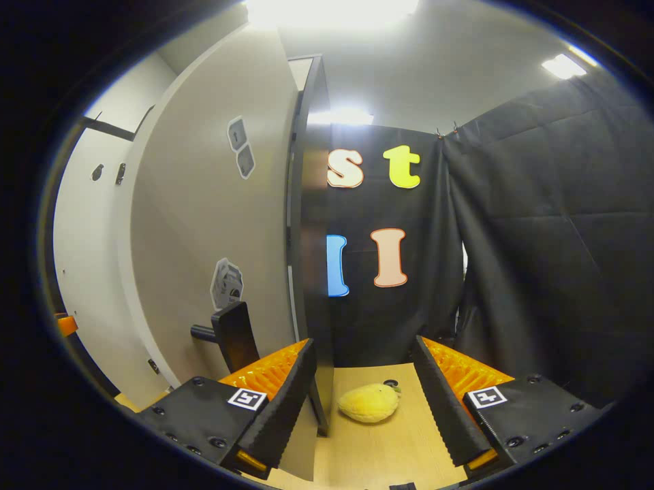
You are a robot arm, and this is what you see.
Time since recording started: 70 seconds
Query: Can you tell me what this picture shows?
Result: A fisheye view past two open black-and-orange gripper jaws shows a yellow object on a light wooden surface, a pale door-like panel on the left, and a dark curtain with colorful letter shapes behind.
Query: So how far away from us is the point at (432,209) in this picture? Spell it out.
Result: ninety-four centimetres
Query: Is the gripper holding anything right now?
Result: No, its two jaws are open with nothing held between them.
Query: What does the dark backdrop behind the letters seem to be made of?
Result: It looks like black fabric or a similar flexible sheet, with visible creases and folds.
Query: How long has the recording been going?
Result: The recording has been going for 70 seconds.
Query: Of the two, the yellow soft toy near (370,403) and the point at (341,174), which is closest to the camera?
Result: the yellow soft toy near (370,403)
